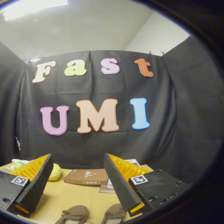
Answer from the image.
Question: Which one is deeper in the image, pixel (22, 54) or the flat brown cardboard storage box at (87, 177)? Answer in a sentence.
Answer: I'd go with pixel (22, 54).

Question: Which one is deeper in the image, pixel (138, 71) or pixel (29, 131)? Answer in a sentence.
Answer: I'd go with pixel (138, 71).

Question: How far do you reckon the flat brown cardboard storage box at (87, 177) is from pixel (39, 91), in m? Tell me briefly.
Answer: About 1.072 meters, straight-line.

